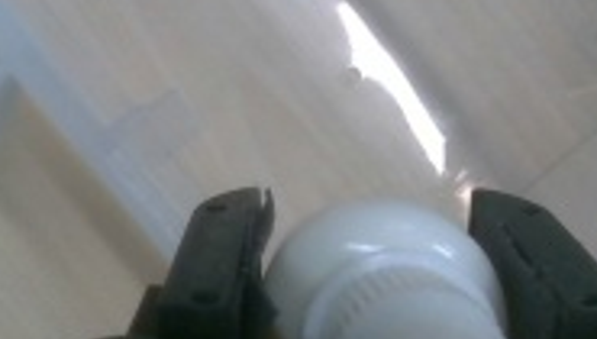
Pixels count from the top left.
In this image, the depth of pixel (x=295, y=82) is roughly 25.3 centimetres.
The front-to-back separation from pixel (x=8, y=40) back to pixel (x=379, y=1) is 10.4 centimetres.
In this image, the depth of pixel (x=246, y=182) is roughly 25.1 centimetres.
